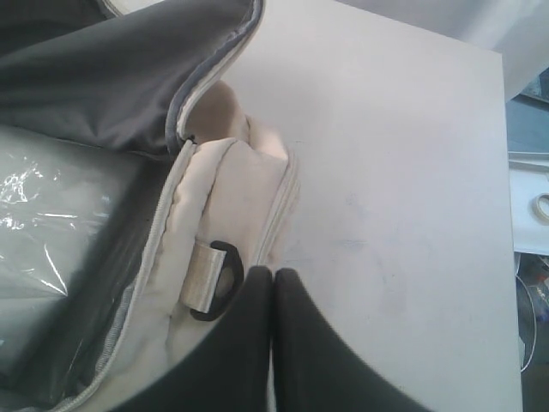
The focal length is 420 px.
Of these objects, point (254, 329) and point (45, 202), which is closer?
point (254, 329)

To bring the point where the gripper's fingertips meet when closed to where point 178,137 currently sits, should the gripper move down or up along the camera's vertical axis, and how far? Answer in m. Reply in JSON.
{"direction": "up", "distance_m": 0.066}

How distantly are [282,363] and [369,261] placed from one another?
398mm

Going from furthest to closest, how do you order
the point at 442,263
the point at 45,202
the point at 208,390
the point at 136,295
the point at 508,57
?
1. the point at 508,57
2. the point at 442,263
3. the point at 45,202
4. the point at 136,295
5. the point at 208,390

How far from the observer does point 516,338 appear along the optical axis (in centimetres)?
45.6

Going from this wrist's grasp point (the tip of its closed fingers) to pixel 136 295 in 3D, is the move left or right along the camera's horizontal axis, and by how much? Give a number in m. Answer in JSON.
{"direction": "left", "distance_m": 0.073}

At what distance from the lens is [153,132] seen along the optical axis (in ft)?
1.035

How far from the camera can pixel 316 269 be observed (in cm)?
44.8

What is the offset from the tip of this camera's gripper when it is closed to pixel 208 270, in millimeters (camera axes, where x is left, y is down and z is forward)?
(40, 20, 142)

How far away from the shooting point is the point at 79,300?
0.325 meters

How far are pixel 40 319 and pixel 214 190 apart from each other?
16.6 centimetres

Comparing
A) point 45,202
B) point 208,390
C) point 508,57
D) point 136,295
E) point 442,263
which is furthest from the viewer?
point 508,57

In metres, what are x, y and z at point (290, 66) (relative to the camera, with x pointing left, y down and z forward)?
(-0.023, -0.160, 0.564)

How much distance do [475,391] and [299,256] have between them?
0.713 ft

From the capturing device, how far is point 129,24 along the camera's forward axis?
12.50 inches

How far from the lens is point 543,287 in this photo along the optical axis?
4.155 ft

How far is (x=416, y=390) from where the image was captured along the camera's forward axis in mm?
414

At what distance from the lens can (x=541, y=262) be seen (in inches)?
49.41

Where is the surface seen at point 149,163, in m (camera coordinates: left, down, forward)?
(0.111, -0.021, 0.379)

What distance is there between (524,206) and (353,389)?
3.808 ft

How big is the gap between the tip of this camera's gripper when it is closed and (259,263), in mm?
171

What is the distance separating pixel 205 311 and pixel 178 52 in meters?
0.201

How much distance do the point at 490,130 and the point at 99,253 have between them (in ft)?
1.679

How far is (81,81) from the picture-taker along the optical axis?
335 mm

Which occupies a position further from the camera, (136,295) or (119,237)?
(119,237)

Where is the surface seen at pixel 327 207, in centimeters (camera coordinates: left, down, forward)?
(-6.2, 2.3, 48.3)

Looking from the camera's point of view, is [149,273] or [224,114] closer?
[149,273]
